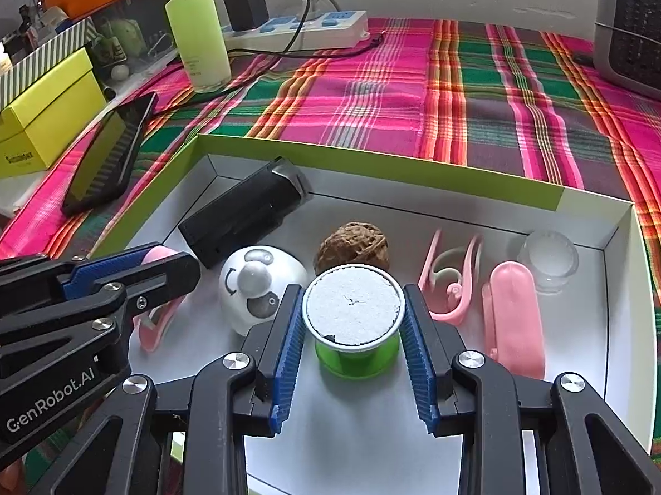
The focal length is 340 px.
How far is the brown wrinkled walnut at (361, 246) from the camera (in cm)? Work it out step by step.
True size ≈ 2.8 cm
Endpoints: (317, 250), (388, 245)
Size in pixels = √((388 - 317)² + (250 - 245)²) = 71 px
Depth = focal length · true size / size in pixels = 340 · 2.8 / 71 = 13.4 cm
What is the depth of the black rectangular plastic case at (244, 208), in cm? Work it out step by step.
True size ≈ 2.9 cm
Endpoints: (230, 188), (264, 236)
Size in pixels = √((264 - 230)² + (236 - 188)²) = 59 px
Depth = focal length · true size / size in pixels = 340 · 2.9 / 59 = 16.7 cm
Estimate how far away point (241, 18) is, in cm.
37.5
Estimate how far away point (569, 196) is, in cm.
12.8
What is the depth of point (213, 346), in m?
0.14
